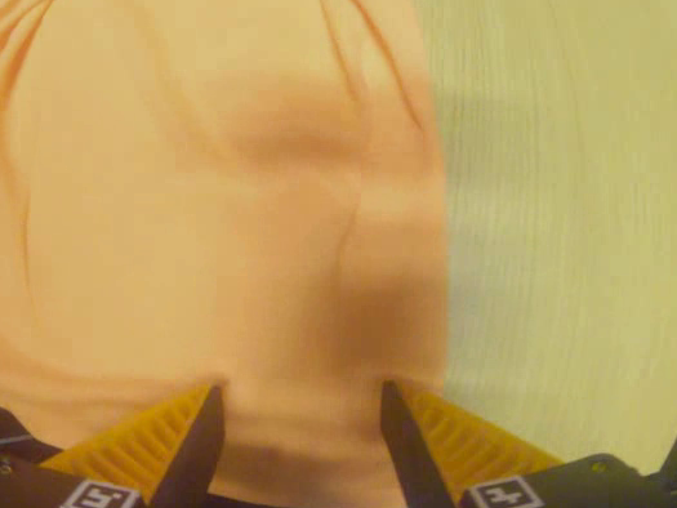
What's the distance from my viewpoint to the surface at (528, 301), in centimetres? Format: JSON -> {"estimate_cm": 16.0}
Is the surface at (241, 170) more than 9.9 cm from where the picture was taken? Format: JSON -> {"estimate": true}
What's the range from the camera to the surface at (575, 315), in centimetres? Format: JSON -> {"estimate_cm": 15.9}
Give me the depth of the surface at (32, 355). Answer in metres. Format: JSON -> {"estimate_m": 0.155}
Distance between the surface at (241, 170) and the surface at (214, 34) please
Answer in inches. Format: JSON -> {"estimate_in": 3.4}
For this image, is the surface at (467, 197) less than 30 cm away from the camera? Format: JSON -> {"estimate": true}
